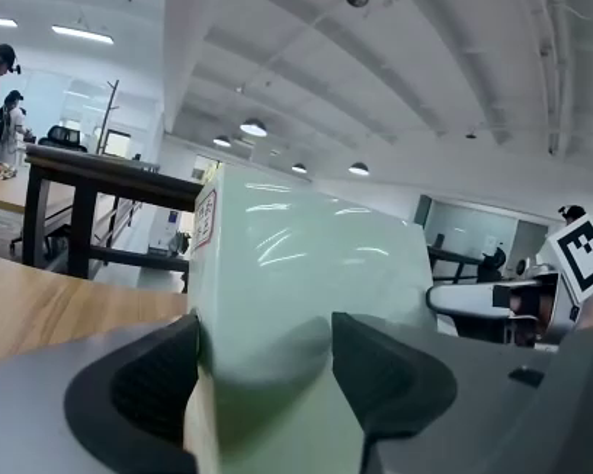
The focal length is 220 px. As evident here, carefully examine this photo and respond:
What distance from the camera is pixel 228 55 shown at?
3.493 m

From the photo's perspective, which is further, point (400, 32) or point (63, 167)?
point (400, 32)

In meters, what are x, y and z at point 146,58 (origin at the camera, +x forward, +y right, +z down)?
(3.175, -3.211, -3.843)

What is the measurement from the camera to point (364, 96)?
14.501ft

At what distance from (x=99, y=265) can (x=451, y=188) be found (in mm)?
6964

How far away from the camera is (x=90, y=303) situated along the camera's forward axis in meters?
0.332

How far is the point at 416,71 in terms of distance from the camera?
3.086 m

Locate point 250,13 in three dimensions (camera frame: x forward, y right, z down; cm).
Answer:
(239.6, -62.1, -351.5)

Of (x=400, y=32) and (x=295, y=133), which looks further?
(x=295, y=133)

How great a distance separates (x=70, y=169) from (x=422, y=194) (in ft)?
22.760

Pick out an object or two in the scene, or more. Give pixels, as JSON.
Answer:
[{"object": "box", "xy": [282, 260]}]

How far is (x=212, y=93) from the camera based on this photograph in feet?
16.800

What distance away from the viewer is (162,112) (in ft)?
12.371

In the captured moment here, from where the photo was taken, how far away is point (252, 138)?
23.172 feet

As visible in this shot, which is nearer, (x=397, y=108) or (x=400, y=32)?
(x=400, y=32)

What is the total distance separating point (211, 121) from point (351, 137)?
15.762 ft

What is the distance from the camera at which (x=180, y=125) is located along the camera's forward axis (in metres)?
6.123

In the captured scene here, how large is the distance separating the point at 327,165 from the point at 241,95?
401.8 cm
